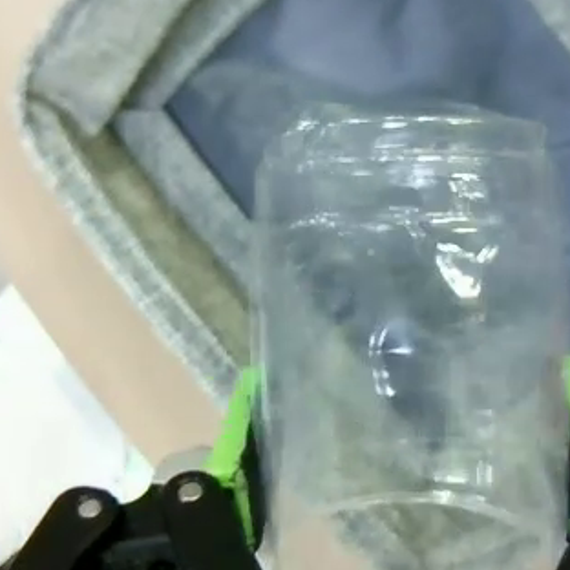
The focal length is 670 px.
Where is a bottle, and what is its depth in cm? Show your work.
Pixel: (406, 316)
Opposite edges: (257, 363), (562, 368)
Apparent span = sqrt((562 - 257)^2 + (368 - 363)^2) = 305 px
Actual span: about 5.3 cm
Distance from the camera = focal length * actual span / apparent span = 670 * 5.3 / 305 = 11.6 cm
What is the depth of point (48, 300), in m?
0.353
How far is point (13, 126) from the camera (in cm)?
34.0
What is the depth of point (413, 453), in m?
0.105
